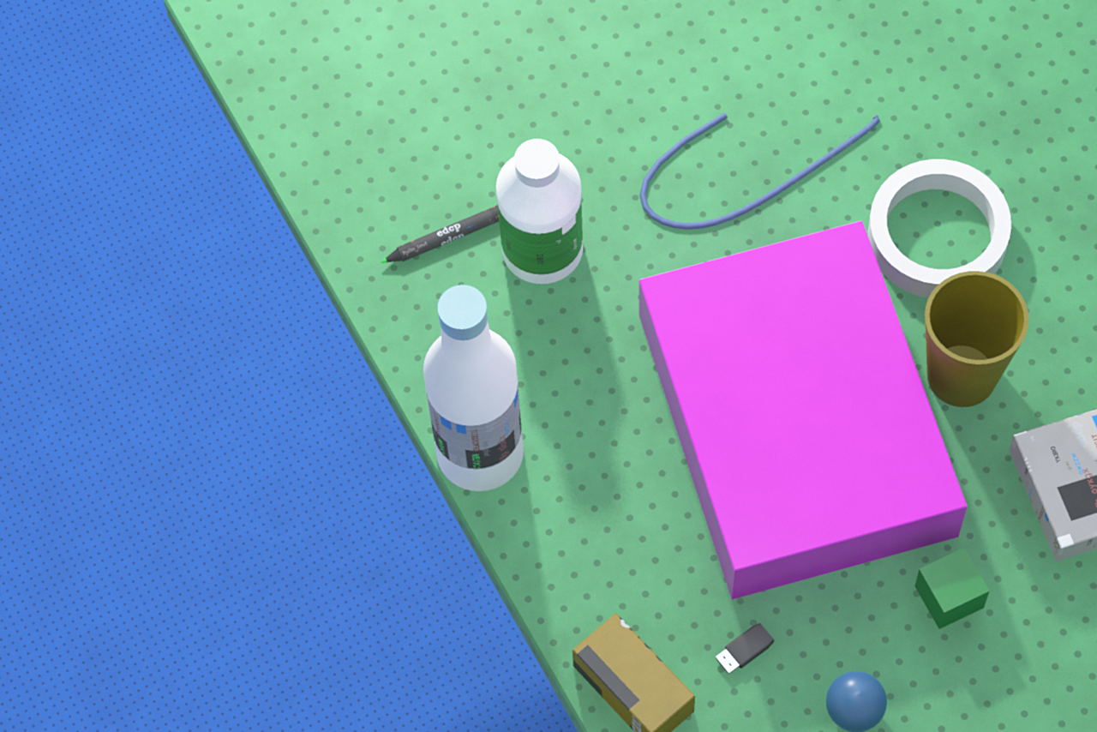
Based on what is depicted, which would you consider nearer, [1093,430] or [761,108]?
[1093,430]

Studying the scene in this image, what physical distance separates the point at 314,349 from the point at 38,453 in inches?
11.34

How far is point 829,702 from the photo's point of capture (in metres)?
1.874

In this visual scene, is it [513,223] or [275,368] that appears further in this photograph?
[275,368]

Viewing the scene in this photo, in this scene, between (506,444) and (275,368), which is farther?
(275,368)

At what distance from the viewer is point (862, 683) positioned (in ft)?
6.125

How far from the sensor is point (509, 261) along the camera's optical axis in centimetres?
202.7

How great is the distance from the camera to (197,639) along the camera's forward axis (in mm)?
2738

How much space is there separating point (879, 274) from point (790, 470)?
15.8 cm

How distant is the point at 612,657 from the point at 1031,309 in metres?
0.399

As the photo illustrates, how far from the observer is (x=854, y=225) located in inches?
78.02

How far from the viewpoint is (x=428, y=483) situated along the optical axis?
9.177ft

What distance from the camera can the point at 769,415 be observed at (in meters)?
1.925

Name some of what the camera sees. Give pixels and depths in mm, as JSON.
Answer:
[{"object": "cup", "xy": [974, 332], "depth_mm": 1983}, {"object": "cube", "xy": [951, 588], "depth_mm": 1897}]

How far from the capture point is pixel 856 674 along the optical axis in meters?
1.875

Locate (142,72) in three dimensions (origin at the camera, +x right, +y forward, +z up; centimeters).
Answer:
(-42.2, 299.5, 30.6)

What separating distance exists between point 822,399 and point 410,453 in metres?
0.940

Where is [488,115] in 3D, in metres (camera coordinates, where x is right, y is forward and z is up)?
(-0.043, 2.091, 0.182)
